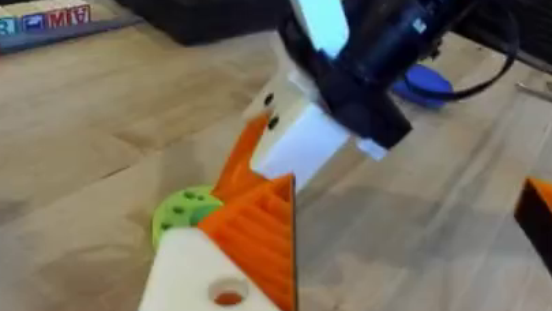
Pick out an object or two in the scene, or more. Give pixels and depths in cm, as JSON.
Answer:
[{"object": "disc", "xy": [184, 206], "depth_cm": 37.7}]

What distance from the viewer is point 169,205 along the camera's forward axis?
0.38m

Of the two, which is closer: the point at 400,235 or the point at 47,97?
the point at 400,235

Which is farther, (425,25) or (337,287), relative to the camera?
(337,287)

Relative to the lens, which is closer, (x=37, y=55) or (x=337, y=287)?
(x=337, y=287)

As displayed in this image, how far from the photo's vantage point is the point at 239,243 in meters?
0.13

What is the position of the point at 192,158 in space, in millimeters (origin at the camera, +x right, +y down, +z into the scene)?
(-76, 3, 459)

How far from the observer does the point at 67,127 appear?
45.8 centimetres

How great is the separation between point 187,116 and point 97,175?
0.13 meters

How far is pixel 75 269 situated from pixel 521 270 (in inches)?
14.28

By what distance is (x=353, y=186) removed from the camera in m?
0.48

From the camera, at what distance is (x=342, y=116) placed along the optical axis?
0.858 ft

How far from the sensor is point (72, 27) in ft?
1.97

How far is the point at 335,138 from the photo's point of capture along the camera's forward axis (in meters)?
0.28

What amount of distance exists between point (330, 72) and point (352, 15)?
4.2 cm

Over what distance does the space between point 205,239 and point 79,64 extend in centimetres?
48.1

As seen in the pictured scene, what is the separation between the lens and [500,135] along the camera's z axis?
2.077 ft

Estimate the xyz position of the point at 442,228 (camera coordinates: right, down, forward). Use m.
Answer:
(0.154, 0.067, 0.453)
